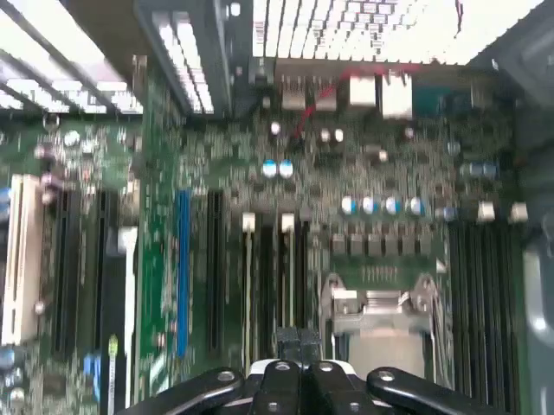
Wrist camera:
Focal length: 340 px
What's the depth of the spot at pixel (186, 160) in this frame in cm? 20.0
Find the distance between the spot at pixel (38, 37) and the camera. Give it in cm. 12.4
Compute the depth of the spot at pixel (320, 138) in camera coordinates. Give it in cm. 20.2
Guess how far the spot at pixel (473, 327) is from the lens. Give it in cm. 20.1
How far away does the spot at pixel (157, 318) sit from the point where this was shot in cm? 14.5
